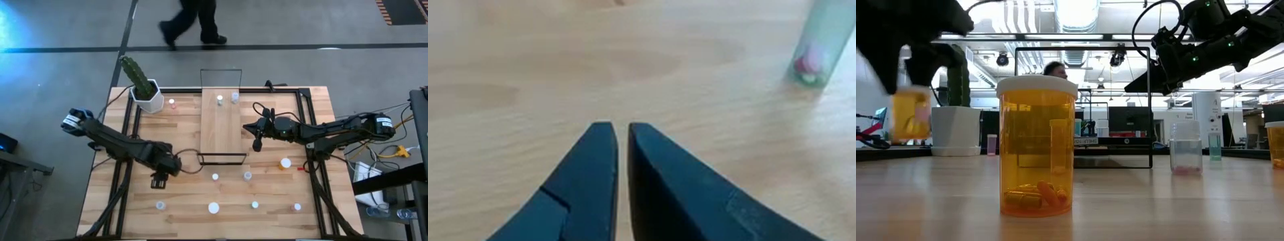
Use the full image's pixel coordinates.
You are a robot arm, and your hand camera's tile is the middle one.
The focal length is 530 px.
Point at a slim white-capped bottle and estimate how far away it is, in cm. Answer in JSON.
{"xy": [829, 26], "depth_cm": 27.1}
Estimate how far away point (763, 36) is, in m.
0.323
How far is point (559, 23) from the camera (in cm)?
31.8
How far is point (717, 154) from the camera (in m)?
0.246
